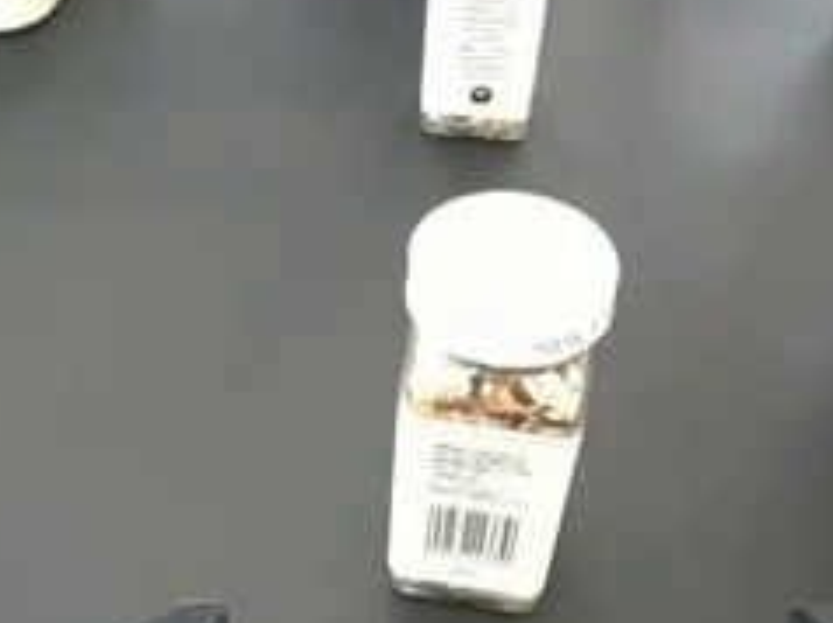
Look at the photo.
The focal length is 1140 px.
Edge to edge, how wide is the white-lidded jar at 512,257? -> Just about 4.1 cm.
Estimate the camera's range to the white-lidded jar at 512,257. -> Estimated at 24.5 cm.
